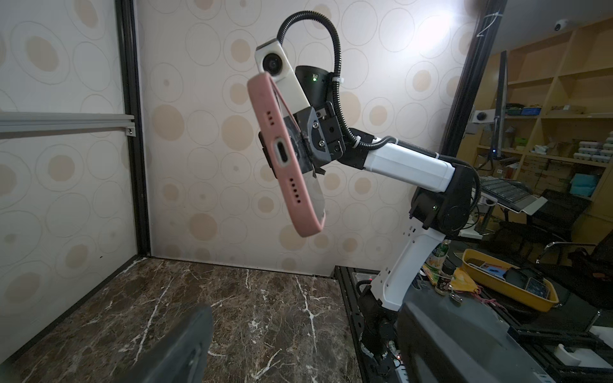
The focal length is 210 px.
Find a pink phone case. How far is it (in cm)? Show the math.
Pixel: (260, 85)
Edge pixels: (259, 74), (313, 234)
Size in pixels = sqrt((313 - 259)**2 + (234 - 74)**2) = 169 px
True size ~ 6.9 cm
Distance = focal length * true size / size in pixels = 210 * 6.9 / 169 = 8.6 cm
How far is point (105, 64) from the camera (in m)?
0.578
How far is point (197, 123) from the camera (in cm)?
69.7
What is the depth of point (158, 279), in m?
0.658
